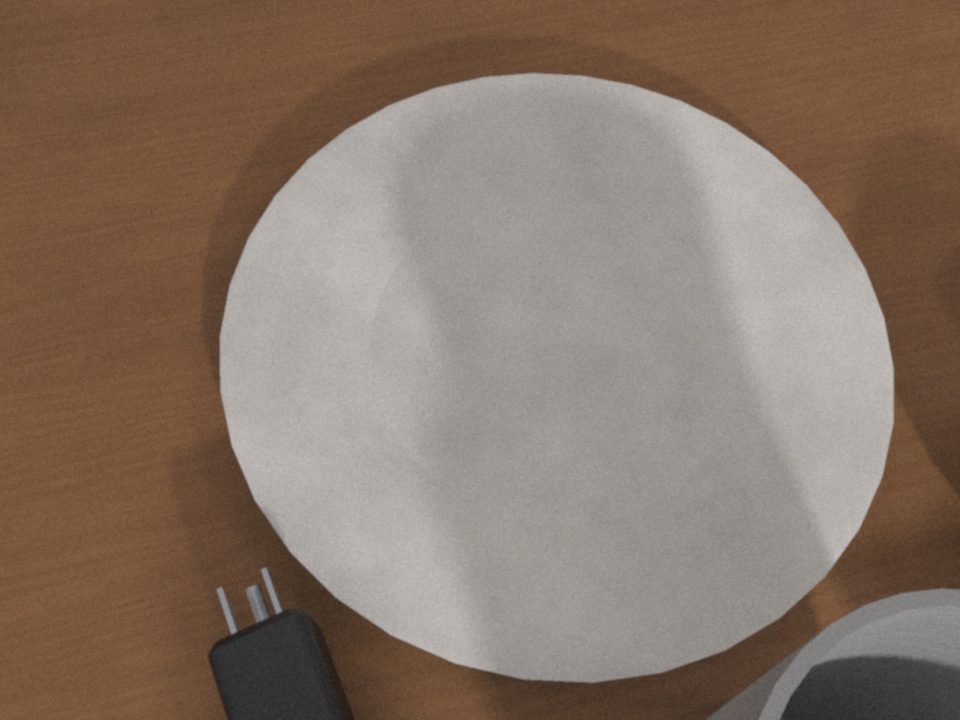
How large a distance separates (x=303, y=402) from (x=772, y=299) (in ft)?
0.544

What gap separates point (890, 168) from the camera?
0.338 metres

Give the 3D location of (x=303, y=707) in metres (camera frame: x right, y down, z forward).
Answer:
(-0.044, 0.087, 0.212)

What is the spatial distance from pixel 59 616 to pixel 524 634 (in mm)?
140

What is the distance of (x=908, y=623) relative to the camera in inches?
6.40

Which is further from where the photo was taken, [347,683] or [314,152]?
[314,152]

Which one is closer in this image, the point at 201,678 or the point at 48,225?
the point at 201,678

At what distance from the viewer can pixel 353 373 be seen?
0.286 metres

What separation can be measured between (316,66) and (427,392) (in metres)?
0.156

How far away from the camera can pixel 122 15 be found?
0.360 meters

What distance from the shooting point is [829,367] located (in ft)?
0.935

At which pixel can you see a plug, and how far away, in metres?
(276, 664), 0.216 metres

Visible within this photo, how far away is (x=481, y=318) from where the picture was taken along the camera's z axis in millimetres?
299

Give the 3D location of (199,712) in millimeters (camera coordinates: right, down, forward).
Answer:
(-81, 102, 245)

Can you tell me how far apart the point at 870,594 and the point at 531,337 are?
0.136 metres

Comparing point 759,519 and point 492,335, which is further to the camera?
point 492,335

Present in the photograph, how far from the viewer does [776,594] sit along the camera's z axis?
24.8 cm

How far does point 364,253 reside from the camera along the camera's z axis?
0.304m
